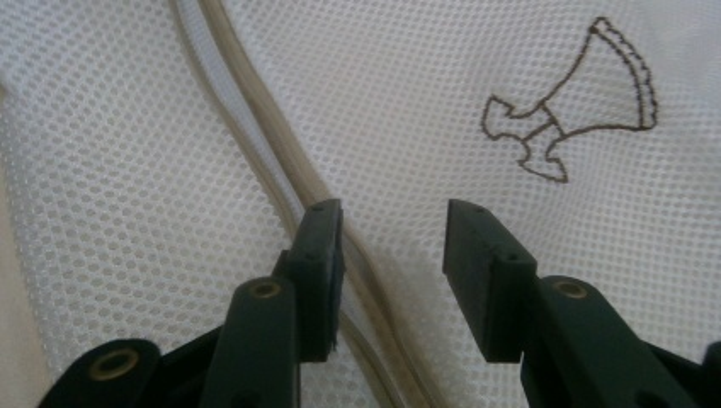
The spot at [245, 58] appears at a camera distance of 13.3 centimetres.
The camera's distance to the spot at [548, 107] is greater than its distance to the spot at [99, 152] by 4.3 centimetres.
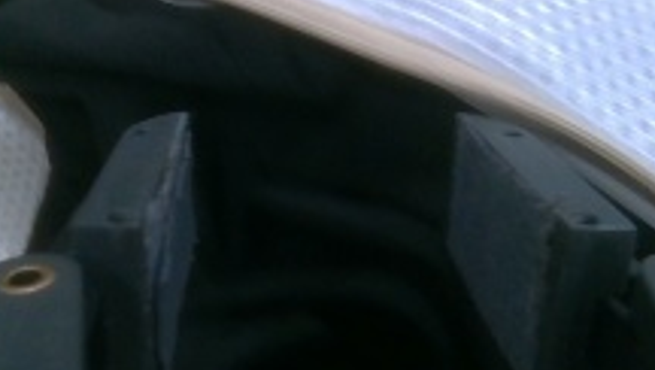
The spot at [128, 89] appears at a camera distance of 15.1 centimetres.
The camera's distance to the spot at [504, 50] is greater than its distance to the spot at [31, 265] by 4.2 centimetres.
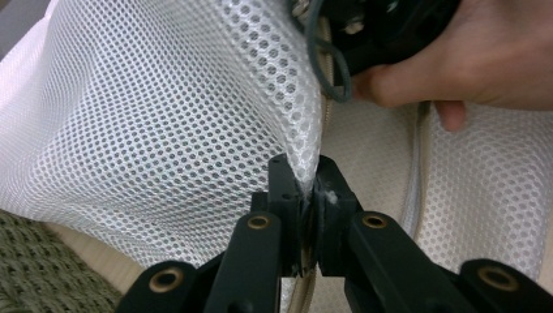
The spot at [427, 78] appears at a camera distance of 12.5 centimetres.
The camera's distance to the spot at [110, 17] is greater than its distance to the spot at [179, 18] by 3.7 centimetres.
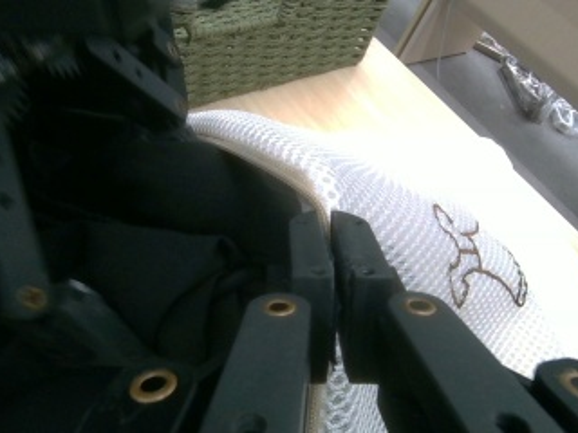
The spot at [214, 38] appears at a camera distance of 30.9 centimetres.
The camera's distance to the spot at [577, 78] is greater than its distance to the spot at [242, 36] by 92.1 centimetres.
